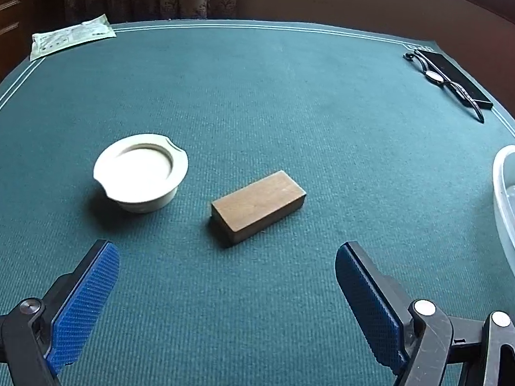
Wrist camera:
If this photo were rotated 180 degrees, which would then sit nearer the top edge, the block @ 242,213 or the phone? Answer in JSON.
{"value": "the block"}
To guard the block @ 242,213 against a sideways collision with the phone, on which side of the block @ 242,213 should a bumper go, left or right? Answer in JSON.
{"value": "right"}
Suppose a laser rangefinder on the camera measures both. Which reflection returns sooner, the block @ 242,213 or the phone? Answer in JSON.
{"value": "the block"}
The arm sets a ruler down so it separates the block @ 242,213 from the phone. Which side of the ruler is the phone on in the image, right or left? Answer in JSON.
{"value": "right"}
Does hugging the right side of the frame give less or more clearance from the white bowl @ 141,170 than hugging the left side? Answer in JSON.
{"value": "more"}
